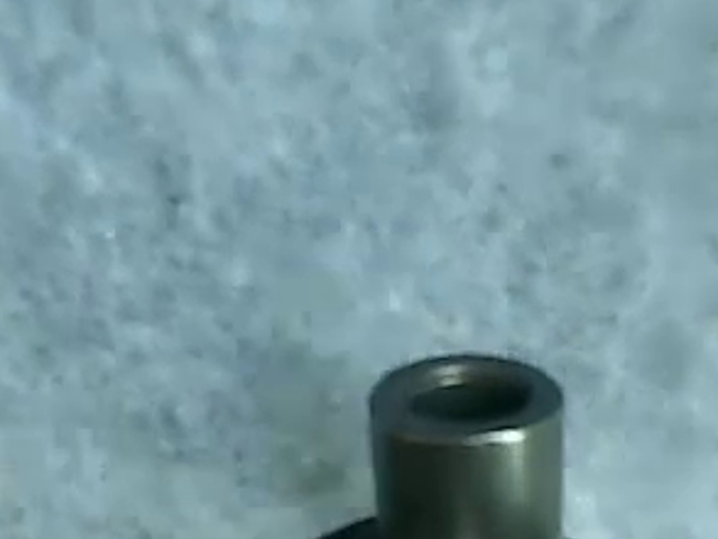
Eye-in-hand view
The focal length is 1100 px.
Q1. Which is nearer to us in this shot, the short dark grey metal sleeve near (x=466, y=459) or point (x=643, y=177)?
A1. The short dark grey metal sleeve near (x=466, y=459).

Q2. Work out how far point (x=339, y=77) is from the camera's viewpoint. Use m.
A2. It's 0.117 m away.

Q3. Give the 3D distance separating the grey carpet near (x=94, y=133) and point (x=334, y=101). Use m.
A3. 0.026 m

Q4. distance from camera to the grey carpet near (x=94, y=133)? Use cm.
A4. About 12.4 cm.

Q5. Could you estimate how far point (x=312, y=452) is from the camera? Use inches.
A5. Point (x=312, y=452) sits about 5.3 in away.

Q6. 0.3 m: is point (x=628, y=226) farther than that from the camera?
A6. No.

